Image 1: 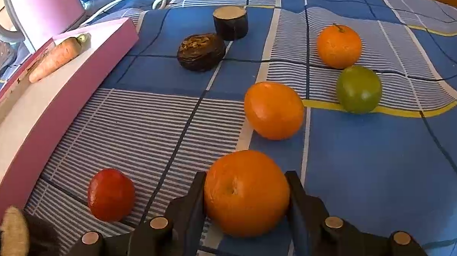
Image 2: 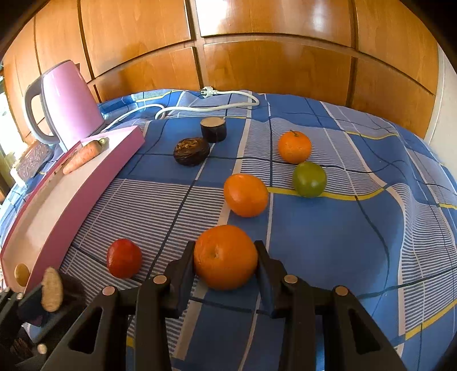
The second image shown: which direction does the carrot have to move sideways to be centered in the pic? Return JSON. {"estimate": "right"}
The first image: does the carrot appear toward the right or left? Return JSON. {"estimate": "left"}
